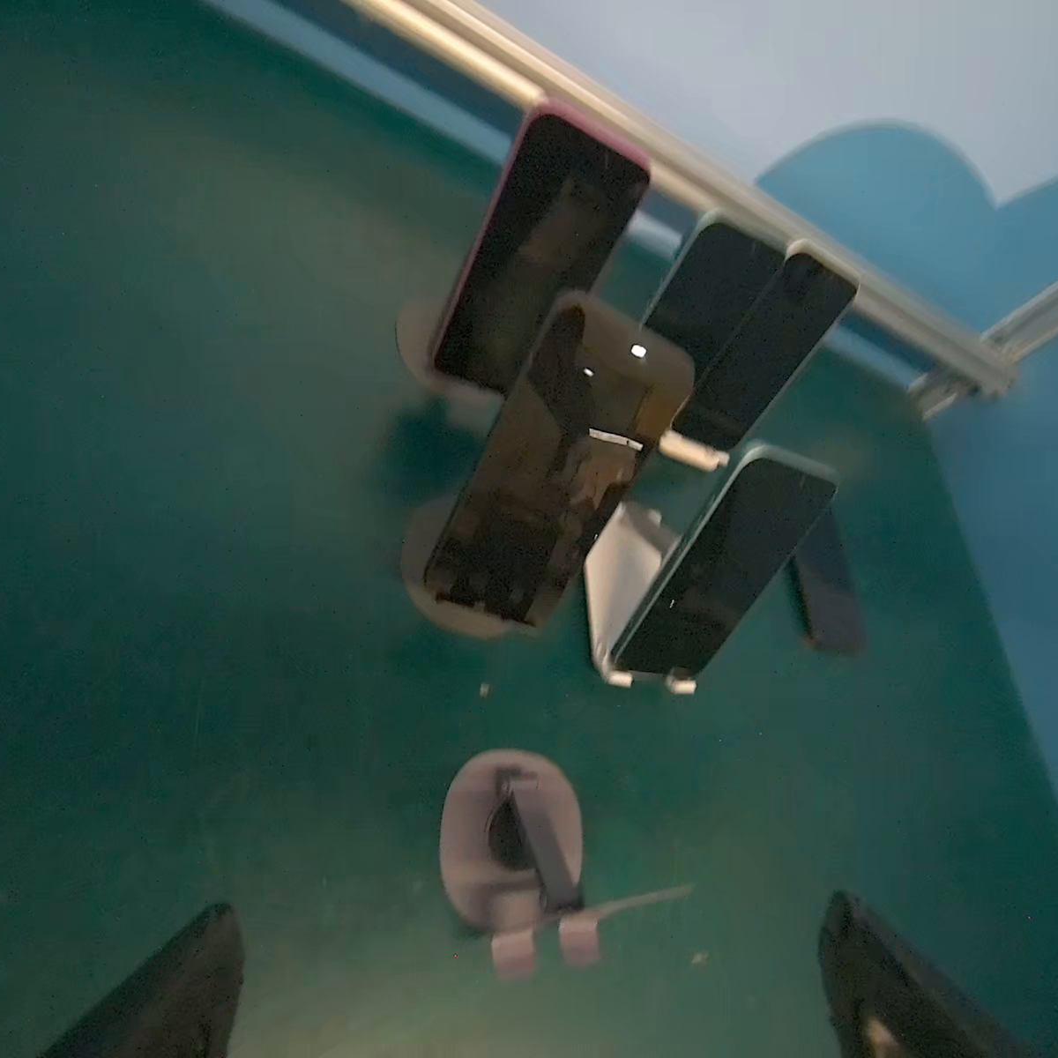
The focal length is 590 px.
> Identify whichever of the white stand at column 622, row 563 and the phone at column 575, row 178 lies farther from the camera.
white stand
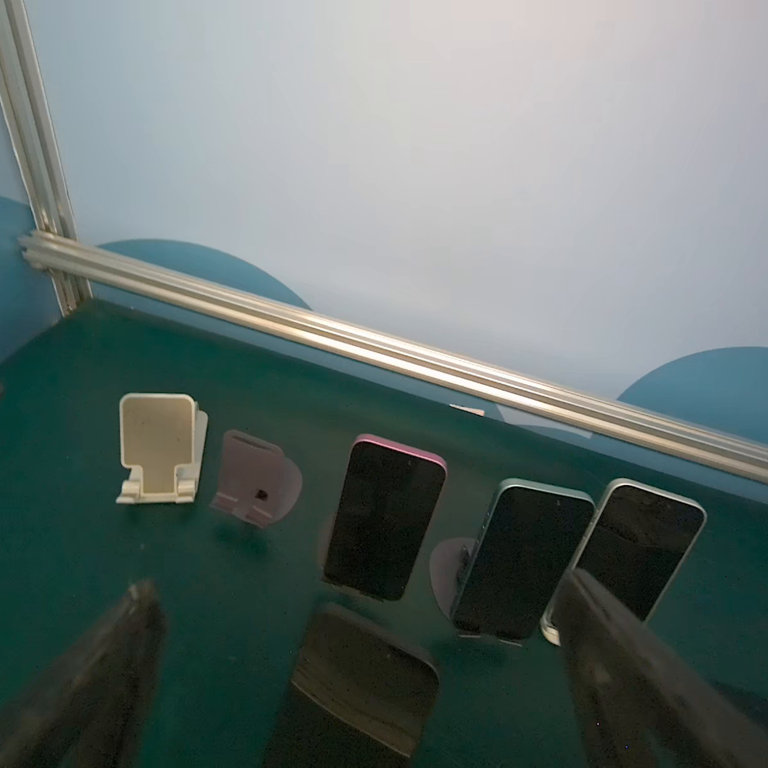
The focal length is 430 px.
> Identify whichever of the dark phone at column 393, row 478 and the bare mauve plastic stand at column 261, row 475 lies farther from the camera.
bare mauve plastic stand
